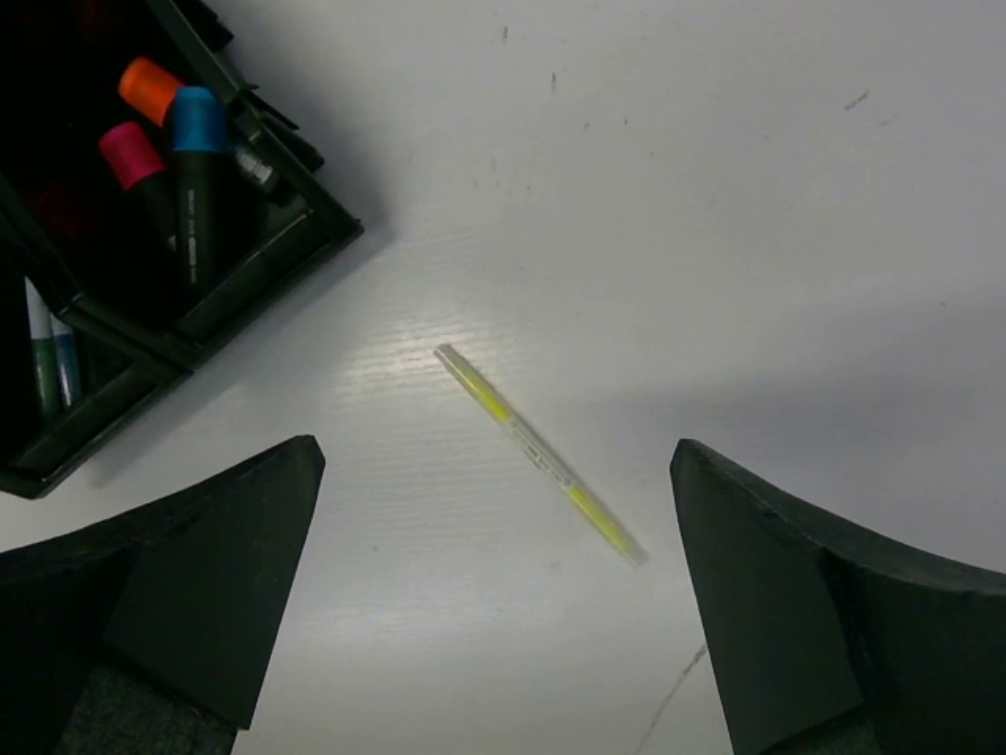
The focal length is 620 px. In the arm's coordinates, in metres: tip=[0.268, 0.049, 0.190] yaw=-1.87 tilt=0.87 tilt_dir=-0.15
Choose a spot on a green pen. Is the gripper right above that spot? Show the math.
Green pen: pixel (40, 326)
Where the gripper would land: (564, 407)
Gap right in the picture ≈ -0.303 m
Gap up in the picture ≈ 0.043 m
Picture right, in the arm's axes = (cos(yaw), sin(yaw)) = (cos(-1.87), sin(-1.87)) = (-0.295, -0.956)
Picture up, in the arm's axes = (-sin(yaw), cos(yaw)) = (0.956, -0.295)
Move = gap right · picture right + gap up · picture up = -0.303 · (-0.295, -0.956) + 0.043 · (0.956, -0.295) = (0.130, 0.277) m
New position = tip + move = (0.268, 0.049) + (0.130, 0.277) = (0.398, 0.326) m
Length of the move = √(0.130² + 0.277²) = 0.306 m
Lined up (within 0.02 m)? 0.306 ≥ 0.02, so no
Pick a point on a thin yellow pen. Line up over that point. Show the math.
Thin yellow pen: pixel (536, 449)
Where the gripper would land: (564, 407)
Gap right in the picture ≈ -0.014 m
Gap up in the picture ≈ -0.021 m
Picture right, in the arm's axes = (cos(yaw), sin(yaw)) = (cos(-1.87), sin(-1.87)) = (-0.295, -0.956)
Picture up, in the arm's axes = (-sin(yaw), cos(yaw)) = (0.956, -0.295)
Move = gap right · picture right + gap up · picture up = -0.014 · (-0.295, -0.956) + (-0.021) · (0.956, -0.295) = (-0.016, 0.020) m
New position = tip + move = (0.268, 0.049) + (-0.016, 0.020) = (0.252, 0.069) m
Length of the move = √((-0.016)² + 0.020²) = 0.026 m
Lined up already (within 0.02 m)? 0.026 ≥ 0.02, so no
